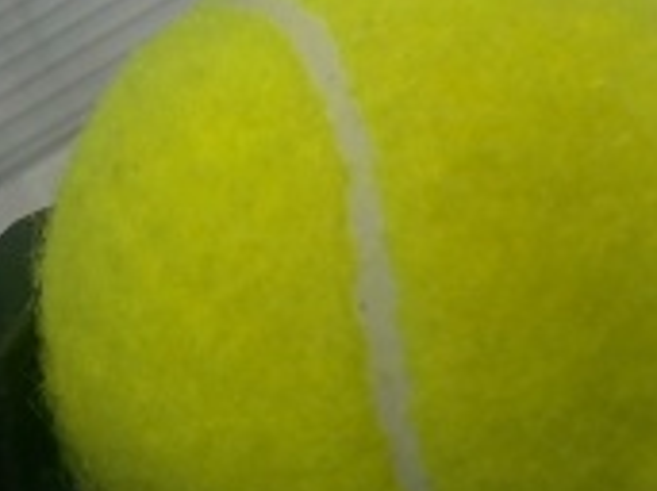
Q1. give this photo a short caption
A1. tennis ball up close

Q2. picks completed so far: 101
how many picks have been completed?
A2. 101 picks have been completed so far.

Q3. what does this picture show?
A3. it's a close-up of a fuzzy yellow-green tennis ball with a pale curved seam, with something dark at the left edge and a grey striped surface behind it.

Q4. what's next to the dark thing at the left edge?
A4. a tennis ball is right next to it.

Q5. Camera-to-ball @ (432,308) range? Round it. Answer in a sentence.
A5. In this image, the depth of the ball @ (432,308) is roughly 6 cm.

